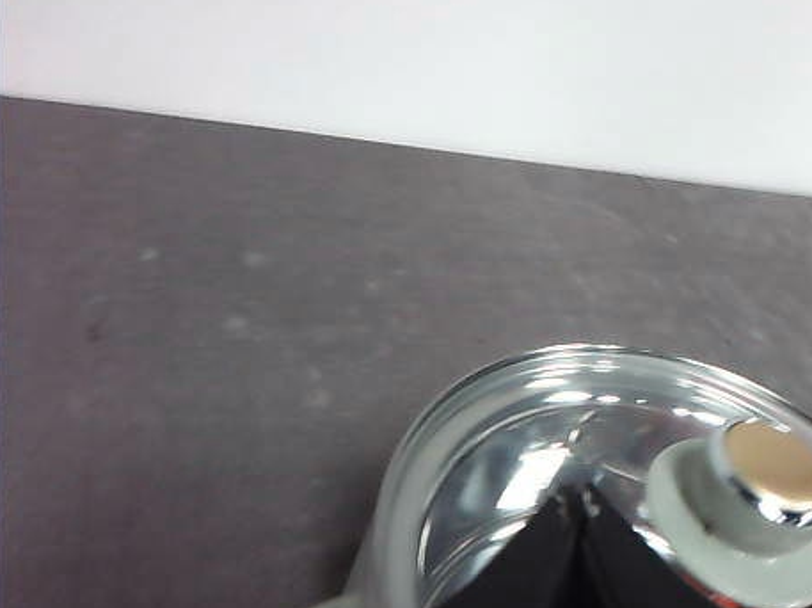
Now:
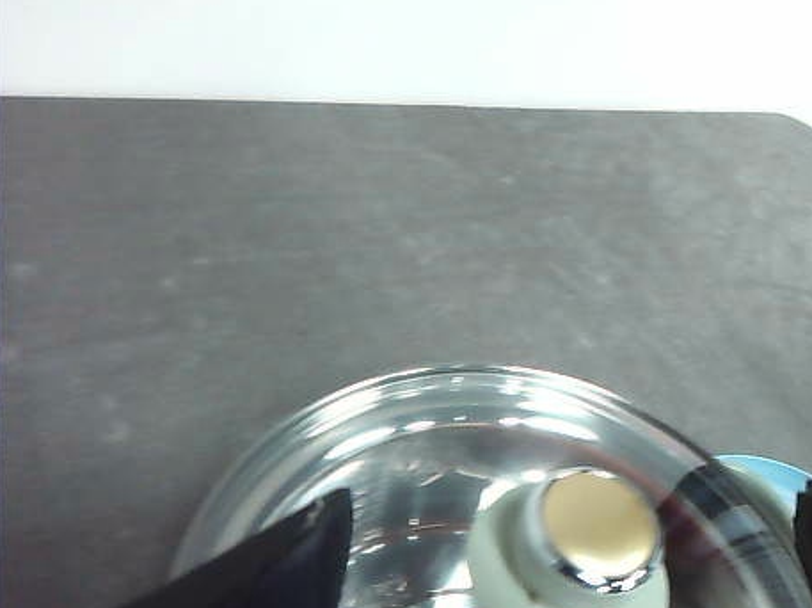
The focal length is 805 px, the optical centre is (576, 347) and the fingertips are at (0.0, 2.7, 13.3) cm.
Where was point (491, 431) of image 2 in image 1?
[662, 418]
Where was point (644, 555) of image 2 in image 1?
out of view
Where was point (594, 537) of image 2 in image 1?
[773, 475]
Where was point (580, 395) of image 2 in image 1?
[750, 396]
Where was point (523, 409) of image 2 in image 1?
[695, 403]
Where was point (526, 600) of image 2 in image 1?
[701, 530]
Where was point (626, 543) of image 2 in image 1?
[803, 486]
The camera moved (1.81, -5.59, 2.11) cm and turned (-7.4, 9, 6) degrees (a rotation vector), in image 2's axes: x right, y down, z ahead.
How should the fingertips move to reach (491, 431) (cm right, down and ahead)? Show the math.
In image 1: (662, 418)
Lens distortion: small
With the camera's turn undone = (662, 418) rotated by (7.4, -9, -6) degrees = (537, 311)
Shift in y = 311 - 431 = -120 px
Pixels from centre = 311 - 347 = -36 px
Depth = (focal length · move down - pixels from centre · move ahead) / shift = (805 · (-5.59) - (-36) · 2.11) / (-120) = (-4499.95 - (-75.96)) / (-120) = -4423.99 / (-120) = 36.9 cm
Right of the camera = (x - centre x) · depth / focal length = (491 - 576) · 36.9 / 805 = -3.9 cm
Down from the camera = (y - centre y) · depth / focal length = (431 - 347) · 36.9 / 805 = 3.9 cm
Offset = (right, down, depth) - fingertips = (-3.9, 3.9, 36.9) - (0.0, 2.7, 13.3) = (-3.9, 1.2, 23.6) cm
Between the fingers? no
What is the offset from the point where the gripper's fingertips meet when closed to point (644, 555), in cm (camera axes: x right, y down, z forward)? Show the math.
In image 1: out of view, so can't triangulate
Depth ≈ 24.8 cm
Right of the camera = (x - centre x) · depth / focal length = (644 - 576) · 24.8 / 805 = 2.1 cm
Down from the camera = (y - centre y) · depth / focal length = (555 - 347) · 24.8 / 805 = 6.4 cm
Offset = (right, down, depth) - fingertips = (2.1, 6.4, 24.8) - (0.0, 2.7, 13.3) = (2.1, 3.7, 11.5) cm
Between the fingers? no
